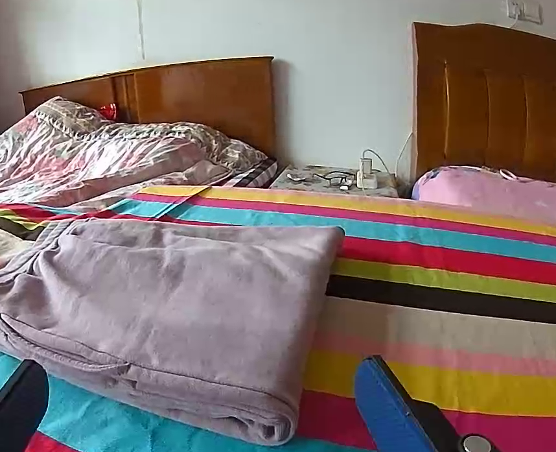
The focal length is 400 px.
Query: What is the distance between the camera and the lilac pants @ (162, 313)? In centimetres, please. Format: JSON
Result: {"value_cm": 28.4}
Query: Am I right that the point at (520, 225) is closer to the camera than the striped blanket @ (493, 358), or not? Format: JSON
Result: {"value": false}
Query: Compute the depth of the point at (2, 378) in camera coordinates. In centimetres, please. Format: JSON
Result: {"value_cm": 25.7}
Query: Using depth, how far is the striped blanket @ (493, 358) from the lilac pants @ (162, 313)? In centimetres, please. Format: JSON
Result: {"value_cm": 28.1}
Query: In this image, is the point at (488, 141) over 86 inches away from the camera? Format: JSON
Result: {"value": false}
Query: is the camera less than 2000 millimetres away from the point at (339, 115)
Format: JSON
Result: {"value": true}
